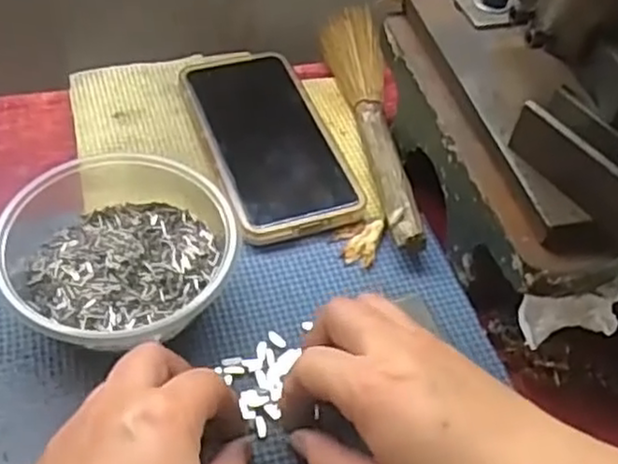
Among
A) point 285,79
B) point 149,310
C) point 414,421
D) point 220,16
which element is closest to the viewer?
point 414,421

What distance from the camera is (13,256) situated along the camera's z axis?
37.9 cm

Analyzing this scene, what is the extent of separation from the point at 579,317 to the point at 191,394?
202 mm

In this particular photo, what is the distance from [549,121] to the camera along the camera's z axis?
1.090ft

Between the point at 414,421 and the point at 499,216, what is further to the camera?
the point at 499,216

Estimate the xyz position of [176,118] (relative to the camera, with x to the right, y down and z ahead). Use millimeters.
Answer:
(-88, -75, 472)

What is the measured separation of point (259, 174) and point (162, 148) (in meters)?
0.072

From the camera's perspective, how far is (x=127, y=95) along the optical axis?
1.584ft

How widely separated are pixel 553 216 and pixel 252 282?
159 millimetres

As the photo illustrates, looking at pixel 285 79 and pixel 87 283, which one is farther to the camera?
pixel 285 79

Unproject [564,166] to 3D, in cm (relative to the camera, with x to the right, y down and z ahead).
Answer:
(11.8, -3.0, 33.6)

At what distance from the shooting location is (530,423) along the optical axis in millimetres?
274

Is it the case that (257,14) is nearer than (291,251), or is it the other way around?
(291,251)

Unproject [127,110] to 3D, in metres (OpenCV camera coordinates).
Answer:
(-0.121, -0.081, 0.475)

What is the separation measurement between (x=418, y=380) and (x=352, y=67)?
0.286m

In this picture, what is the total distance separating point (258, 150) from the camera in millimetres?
440

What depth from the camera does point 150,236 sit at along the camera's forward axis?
37.7cm

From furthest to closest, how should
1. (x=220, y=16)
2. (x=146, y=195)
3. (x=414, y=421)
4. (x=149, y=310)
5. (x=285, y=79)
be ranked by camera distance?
(x=220, y=16) → (x=285, y=79) → (x=146, y=195) → (x=149, y=310) → (x=414, y=421)

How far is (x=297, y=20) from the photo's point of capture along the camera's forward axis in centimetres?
67.2

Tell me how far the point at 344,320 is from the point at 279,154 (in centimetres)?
15.3

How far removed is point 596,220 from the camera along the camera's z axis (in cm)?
33.2

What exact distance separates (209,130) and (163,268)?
123 mm

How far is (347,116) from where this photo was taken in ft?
1.597
